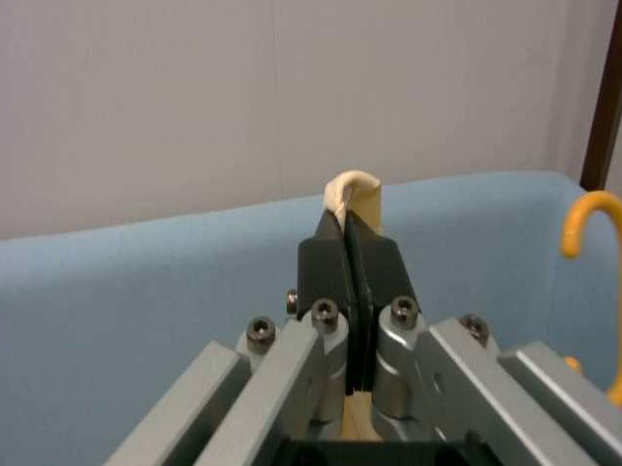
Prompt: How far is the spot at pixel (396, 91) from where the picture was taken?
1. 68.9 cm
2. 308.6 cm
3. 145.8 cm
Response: 1

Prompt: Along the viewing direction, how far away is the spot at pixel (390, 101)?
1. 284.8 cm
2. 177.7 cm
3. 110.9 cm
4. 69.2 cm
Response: 4

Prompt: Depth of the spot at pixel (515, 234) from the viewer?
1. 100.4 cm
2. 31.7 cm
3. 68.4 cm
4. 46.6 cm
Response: 3

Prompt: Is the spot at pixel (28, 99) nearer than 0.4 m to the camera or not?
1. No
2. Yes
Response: 1

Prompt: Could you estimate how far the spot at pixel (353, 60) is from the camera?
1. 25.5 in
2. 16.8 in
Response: 1

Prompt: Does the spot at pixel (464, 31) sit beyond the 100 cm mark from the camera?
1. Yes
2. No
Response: 2

